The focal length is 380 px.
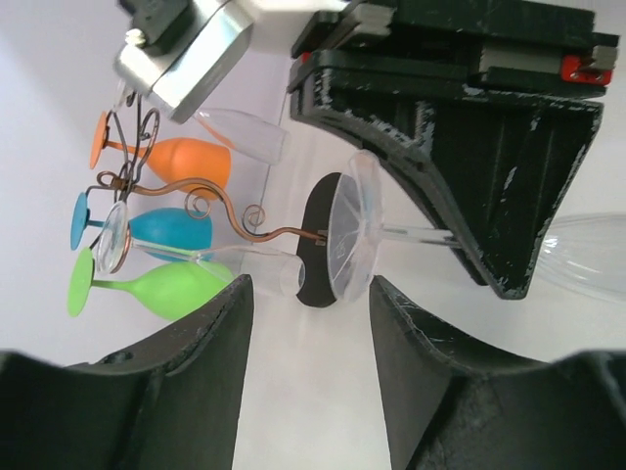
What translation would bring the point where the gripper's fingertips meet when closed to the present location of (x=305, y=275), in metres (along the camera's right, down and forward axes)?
(-0.015, 0.047, 0.476)

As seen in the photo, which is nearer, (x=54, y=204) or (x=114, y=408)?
(x=114, y=408)

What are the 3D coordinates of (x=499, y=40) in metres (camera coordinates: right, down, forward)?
(0.055, -0.058, 0.112)

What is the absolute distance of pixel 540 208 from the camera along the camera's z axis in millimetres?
144

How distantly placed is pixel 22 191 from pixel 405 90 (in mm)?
692

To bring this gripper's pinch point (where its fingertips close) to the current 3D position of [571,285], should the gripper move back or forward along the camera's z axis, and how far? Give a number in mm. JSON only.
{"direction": "forward", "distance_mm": 199}

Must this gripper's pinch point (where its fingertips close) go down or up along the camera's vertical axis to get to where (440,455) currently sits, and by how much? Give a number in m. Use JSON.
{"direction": "down", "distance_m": 0.023}

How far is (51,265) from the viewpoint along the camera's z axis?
62.6cm

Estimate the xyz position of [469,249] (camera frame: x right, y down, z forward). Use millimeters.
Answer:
(60, 5, 148)

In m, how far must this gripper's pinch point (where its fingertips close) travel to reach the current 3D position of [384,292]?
0.038

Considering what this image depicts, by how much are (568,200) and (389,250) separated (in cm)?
22.2

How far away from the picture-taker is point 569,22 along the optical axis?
11.1 centimetres

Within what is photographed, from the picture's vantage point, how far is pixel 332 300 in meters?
0.578

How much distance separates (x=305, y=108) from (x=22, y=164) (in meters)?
0.666

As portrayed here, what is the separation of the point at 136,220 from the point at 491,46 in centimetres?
50.3

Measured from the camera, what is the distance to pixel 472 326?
41.1 centimetres

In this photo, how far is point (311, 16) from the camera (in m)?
0.111

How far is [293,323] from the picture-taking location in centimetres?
65.0

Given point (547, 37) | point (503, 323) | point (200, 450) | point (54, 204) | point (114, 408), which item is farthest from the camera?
point (54, 204)

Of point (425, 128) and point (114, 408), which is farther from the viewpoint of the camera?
point (425, 128)

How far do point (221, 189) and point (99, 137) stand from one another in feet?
0.528

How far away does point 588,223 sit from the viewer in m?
0.349

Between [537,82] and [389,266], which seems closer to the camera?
[537,82]

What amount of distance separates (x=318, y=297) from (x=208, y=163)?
25.6cm

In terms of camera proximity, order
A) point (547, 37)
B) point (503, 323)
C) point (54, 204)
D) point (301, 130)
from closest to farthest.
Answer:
point (547, 37) → point (503, 323) → point (54, 204) → point (301, 130)

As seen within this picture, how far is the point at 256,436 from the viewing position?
658 millimetres

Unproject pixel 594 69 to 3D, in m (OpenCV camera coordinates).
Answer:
(0.088, -0.053, 0.119)
